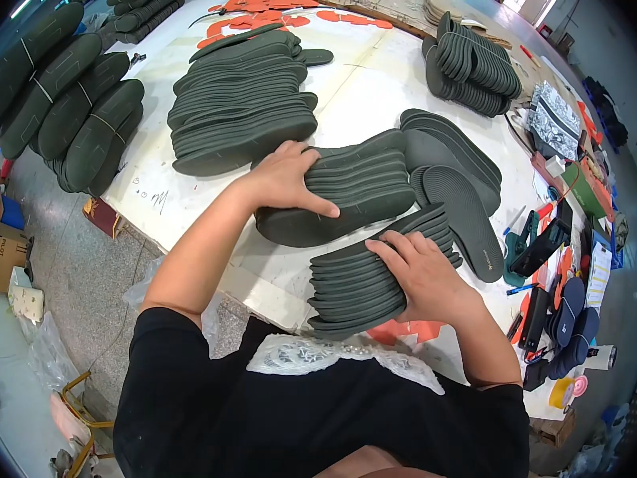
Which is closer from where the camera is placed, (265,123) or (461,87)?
(265,123)

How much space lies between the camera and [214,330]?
3.282 feet

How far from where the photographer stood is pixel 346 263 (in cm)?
32.5

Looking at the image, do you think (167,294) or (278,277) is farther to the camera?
(278,277)

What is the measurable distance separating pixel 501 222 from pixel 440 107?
1.070ft

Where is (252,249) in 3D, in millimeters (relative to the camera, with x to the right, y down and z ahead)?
(-111, 18, 404)

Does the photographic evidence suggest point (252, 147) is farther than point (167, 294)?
Yes

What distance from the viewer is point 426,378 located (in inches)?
10.10

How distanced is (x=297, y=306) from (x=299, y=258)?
0.081 meters

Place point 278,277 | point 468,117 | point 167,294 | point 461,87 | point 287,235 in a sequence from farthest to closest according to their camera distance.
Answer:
1. point 468,117
2. point 461,87
3. point 278,277
4. point 287,235
5. point 167,294

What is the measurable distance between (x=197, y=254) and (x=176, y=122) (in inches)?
11.08

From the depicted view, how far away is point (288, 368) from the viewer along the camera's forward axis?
247 millimetres

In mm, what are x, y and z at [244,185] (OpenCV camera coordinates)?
(-88, -64, 281)

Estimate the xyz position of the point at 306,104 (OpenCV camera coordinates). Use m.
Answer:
(-0.022, -0.259, 0.419)

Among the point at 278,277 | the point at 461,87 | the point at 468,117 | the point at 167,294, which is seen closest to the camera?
the point at 167,294

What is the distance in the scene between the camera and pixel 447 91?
0.474m

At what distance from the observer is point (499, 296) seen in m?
0.421

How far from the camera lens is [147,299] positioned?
24.6cm

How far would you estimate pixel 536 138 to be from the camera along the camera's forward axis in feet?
1.559

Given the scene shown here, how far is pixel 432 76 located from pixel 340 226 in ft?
1.663

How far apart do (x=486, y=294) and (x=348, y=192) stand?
1.220 ft

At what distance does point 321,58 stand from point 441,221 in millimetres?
487

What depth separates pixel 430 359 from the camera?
384 mm
